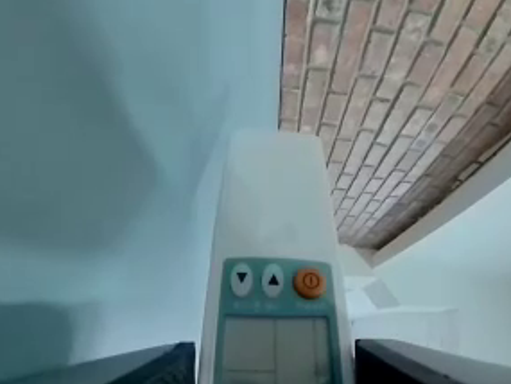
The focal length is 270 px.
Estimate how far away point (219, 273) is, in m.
0.097
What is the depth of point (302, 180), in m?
0.118
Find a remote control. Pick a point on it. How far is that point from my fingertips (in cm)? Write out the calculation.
Where the fingertips would meet: pixel (293, 336), depth: about 11.0 cm
Remote control: pixel (273, 300), depth: about 9.4 cm
Forward = object depth - fingertip depth = 9.4 - 11.0 = -1.6 cm
Right of the fingertips: about -0.9 cm
Down from the fingertips: about -2.2 cm
Straight-line distance = sqrt(forward^2 + right^2 + down^2) = sqrt((-1.6)^2 + (-0.9)^2 + (-2.2)^2) = 2.9 cm
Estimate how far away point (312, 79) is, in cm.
59.2
